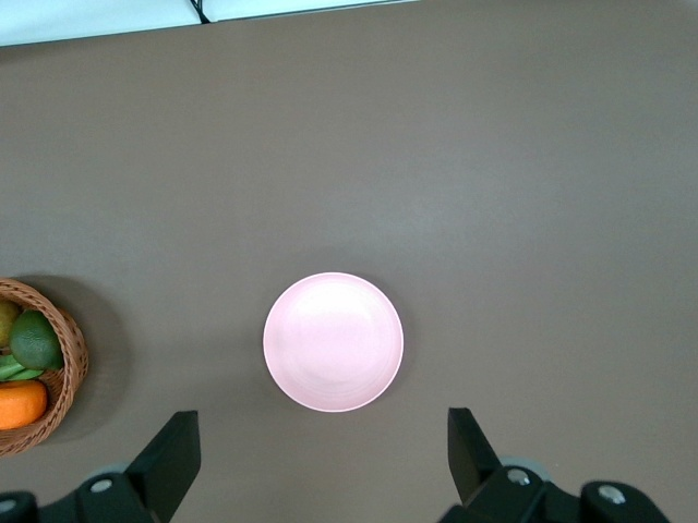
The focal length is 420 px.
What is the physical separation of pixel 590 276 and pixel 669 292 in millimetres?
115

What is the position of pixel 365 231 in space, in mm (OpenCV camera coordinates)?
(21, -46, 615)

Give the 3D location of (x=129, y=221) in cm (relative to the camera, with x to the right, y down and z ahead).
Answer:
(-33.1, -6.2, 62.4)

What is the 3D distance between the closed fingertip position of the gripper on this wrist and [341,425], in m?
0.49

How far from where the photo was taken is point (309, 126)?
0.62m

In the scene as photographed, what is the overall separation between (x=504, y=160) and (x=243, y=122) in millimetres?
385

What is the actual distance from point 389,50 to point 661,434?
683mm

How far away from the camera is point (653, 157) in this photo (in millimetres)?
603

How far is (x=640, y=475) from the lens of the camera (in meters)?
0.61

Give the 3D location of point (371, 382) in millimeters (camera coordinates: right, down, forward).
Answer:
(28, 171, 600)

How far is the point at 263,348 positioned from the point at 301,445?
0.15 metres

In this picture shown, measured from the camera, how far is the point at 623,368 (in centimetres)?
60.7

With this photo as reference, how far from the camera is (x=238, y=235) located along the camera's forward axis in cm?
62.0

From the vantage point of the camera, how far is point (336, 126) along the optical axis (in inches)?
24.24

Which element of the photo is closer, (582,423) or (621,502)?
(621,502)

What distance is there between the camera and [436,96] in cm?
61.1

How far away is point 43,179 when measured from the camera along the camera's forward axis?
2.060ft

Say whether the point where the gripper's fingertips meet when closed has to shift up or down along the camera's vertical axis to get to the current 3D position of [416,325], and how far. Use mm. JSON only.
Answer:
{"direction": "down", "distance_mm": 30}

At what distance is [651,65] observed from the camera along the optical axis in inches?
23.70

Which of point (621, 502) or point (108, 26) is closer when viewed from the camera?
point (621, 502)

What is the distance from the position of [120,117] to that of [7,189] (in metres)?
0.20

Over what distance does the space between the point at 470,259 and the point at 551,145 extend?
0.665ft

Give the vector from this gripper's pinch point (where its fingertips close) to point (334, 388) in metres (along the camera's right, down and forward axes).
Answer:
(-0.014, 0.120, 0.442)

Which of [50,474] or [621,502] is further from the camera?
[50,474]

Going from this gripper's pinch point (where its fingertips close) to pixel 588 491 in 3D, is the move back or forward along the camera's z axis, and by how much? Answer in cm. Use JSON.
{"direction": "back", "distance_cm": 6.7}
